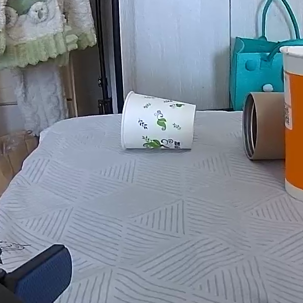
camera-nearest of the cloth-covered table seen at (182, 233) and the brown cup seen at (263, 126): The cloth-covered table
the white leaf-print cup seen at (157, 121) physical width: 82 mm
